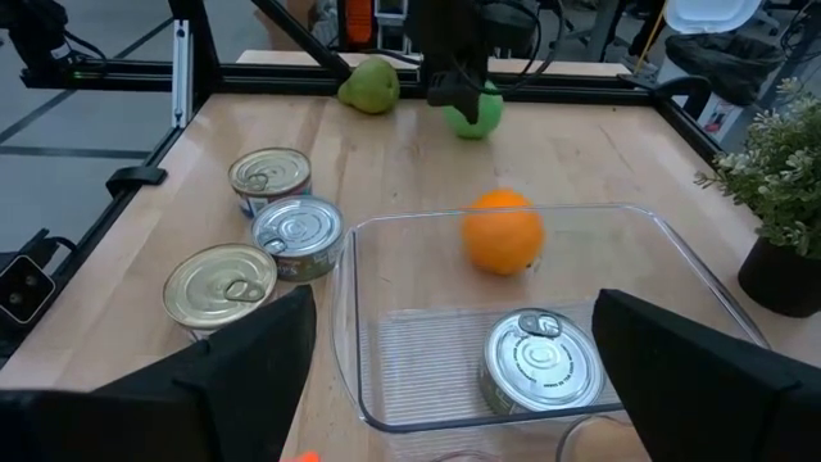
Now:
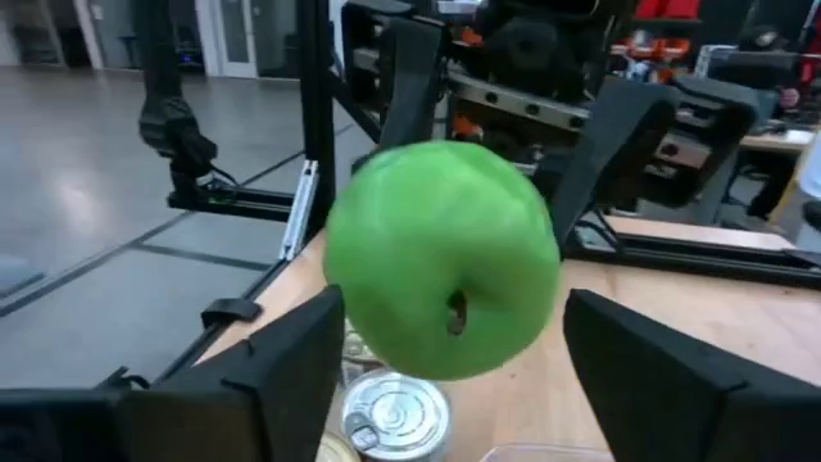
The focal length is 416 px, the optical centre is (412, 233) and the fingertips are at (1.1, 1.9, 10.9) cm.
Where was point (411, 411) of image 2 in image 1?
[310, 224]
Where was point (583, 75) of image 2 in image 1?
out of view
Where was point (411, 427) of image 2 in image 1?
[311, 235]
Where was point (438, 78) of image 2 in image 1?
out of view
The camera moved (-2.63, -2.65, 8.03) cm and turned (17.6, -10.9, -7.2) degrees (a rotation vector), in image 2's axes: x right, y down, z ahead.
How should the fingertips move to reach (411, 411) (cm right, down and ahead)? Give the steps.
Same point in image 1: (310, 224)
Lens distortion: small
With the camera's turn undone = (310, 224) rotated by (-17.6, 10.9, 7.2) degrees = (383, 345)
Shift in y = 345 - 411 = -66 px
Pixels from centre = 345 - 233 = 112 px
Depth = (focal length · move down - pixels from centre · move ahead) / shift = (416 · (-2.65) - 112 · 8.03) / (-66) = (-1102.4 - 899.36) / (-66) = -2001.76 / (-66) = 30.3 cm
Right of the camera = (x - centre x) · depth / focal length = (411 - 412) · 30.3 / 416 = -0.1 cm
Down from the camera = (y - centre y) · depth / focal length = (411 - 233) · 30.3 / 416 = 13.0 cm
From the fingertips = (right, down, depth) - fingertips = (-0.1, 13.0, 30.3) - (1.1, 1.9, 10.9) = (-1.2, 11.1, 19.4) cm
Between the fingers? no
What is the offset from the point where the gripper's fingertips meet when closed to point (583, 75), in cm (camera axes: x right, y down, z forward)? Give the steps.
Same point in image 1: out of view, so can't triangulate
Depth ≈ 17.9 cm
Right of the camera = (x - centre x) · depth / focal length = (583 - 412) · 17.9 / 416 = 7.4 cm
Down from the camera = (y - centre y) · depth / focal length = (75 - 233) · 17.9 / 416 = -6.8 cm
From the fingertips = (right, down, depth) - fingertips = (7.4, -6.8, 17.9) - (1.1, 1.9, 10.9) = (6.3, -8.7, 7.0) cm
Between the fingers? no
